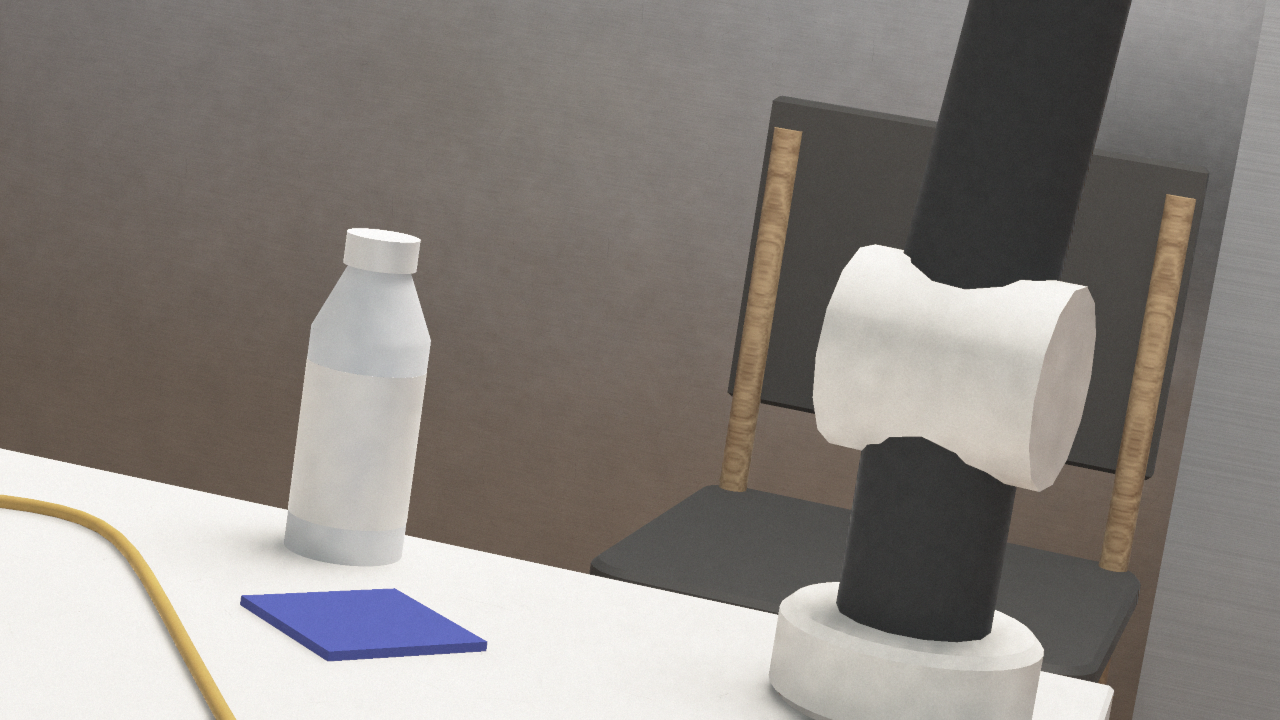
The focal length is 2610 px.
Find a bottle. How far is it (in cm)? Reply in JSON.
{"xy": [361, 408], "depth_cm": 105.1}
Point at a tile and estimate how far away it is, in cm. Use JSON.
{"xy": [362, 624], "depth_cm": 97.1}
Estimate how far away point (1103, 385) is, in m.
2.468
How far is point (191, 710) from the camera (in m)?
0.859
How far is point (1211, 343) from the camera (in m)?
2.492
